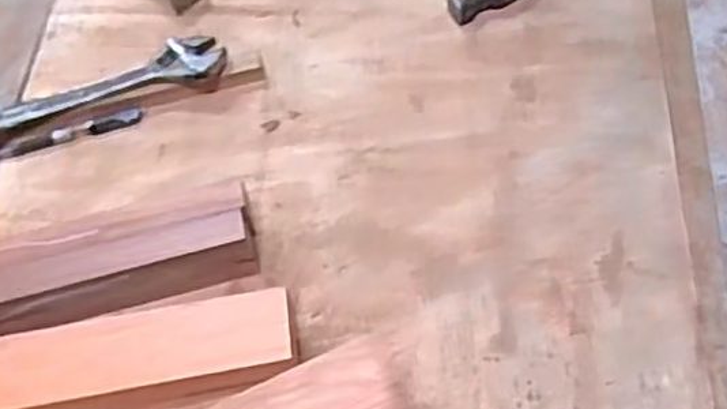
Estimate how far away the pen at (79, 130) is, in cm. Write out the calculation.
Opposite edges: (0, 153), (144, 113)
Real size parallel to the image plane ≈ 14.4 cm
Size in the image = √((144 - 0)² + (153 - 113)²) = 149 px
Focal length ≈ 830 px
Depth = focal length × real size / size in the image = 830 × 14.4 / 149 = 80.2 cm
